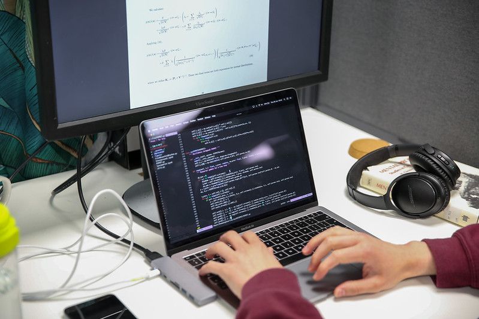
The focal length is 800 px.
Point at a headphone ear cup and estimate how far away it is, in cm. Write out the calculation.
Position in the image: (419, 194)
Edges: (389, 194), (450, 195)
Apparent size = sqrt((450 - 389)^2 + (195 - 194)^2) = 61 px
Actual size: about 9.8 cm
Depth = focal length * actual size / apparent size = 800 * 9.8 / 61 = 128.5 cm
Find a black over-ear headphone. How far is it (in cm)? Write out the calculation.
Position in the image: (410, 185)
Edges: (346, 181), (458, 176)
Apparent size = sqrt((458 - 346)^2 + (181 - 176)^2) = 112 px
Actual size: about 18.5 cm
Depth = focal length * actual size / apparent size = 800 * 18.5 / 112 = 132.1 cm
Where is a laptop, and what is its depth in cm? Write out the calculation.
Position in the image: (237, 189)
Edges: (172, 115), (330, 293)
Apparent size = sqrt((330 - 172)^2 + (293 - 115)^2) = 238 px
Actual size: about 36.4 cm
Depth = focal length * actual size / apparent size = 800 * 36.4 / 238 = 122.4 cm
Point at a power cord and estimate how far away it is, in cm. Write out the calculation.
Position in the image: (81, 250)
Edges: (29, 300), (132, 219)
Apparent size = sqrt((132 - 29)^2 + (300 - 219)^2) = 131 px
Actual size: about 18.7 cm
Depth = focal length * actual size / apparent size = 800 * 18.7 / 131 = 114.2 cm
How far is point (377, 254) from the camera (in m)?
1.130
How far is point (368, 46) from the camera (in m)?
1.688
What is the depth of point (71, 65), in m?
1.174
